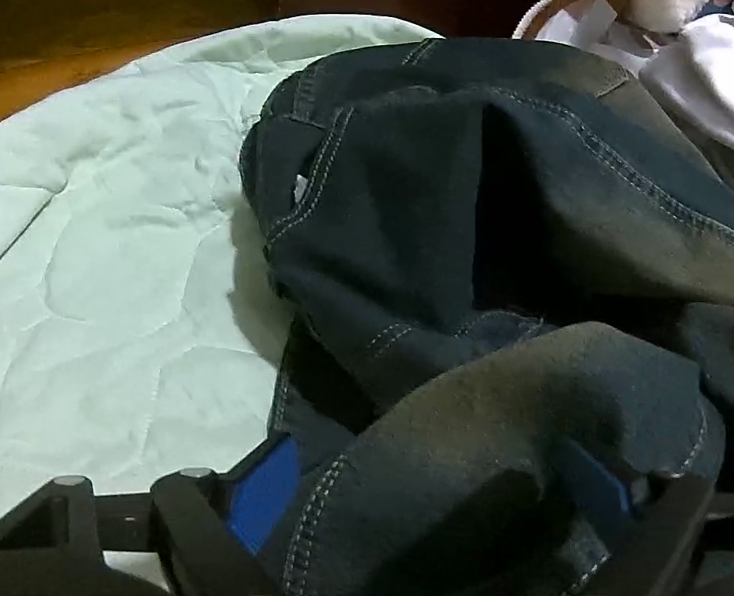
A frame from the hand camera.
Query: So how far away from us is the spot at pixel x=352, y=348 in this picture?
A. 69.9 cm
B. 27.1 cm
C. 112.4 cm
D. 43.5 cm
Result: B
Query: What's the distance from my viewpoint to the spot at pixel x=54, y=152?
A. 35.1 cm
B. 59.2 cm
Result: A
Query: Distance from the spot at pixel x=263, y=407 to the spot at pixel x=274, y=364?
Result: 2.6 cm.
Query: Let me know the depth of the spot at pixel x=174, y=406.
A. 14.9 cm
B. 7.6 cm
C. 29.2 cm
Result: C
Query: Please tell me whether the spot at pixel x=145, y=16 or the spot at pixel x=263, y=407 is farther from the camera.
A. the spot at pixel x=145, y=16
B. the spot at pixel x=263, y=407
Result: A
Query: Not the pixel distance, the real one: how far is the spot at pixel x=174, y=406 from the spot at pixel x=78, y=308?
A. 8.5 cm
B. 5.0 cm
C. 14.4 cm
Result: A
Query: Along the viewing direction, how far away is the spot at pixel x=78, y=308?
A. 55.3 cm
B. 30.8 cm
Result: B
Query: How much distance separates the camera from the spot at pixel x=274, y=364?
A. 7.6 cm
B. 64.8 cm
C. 31.8 cm
D. 15.6 cm
Result: C
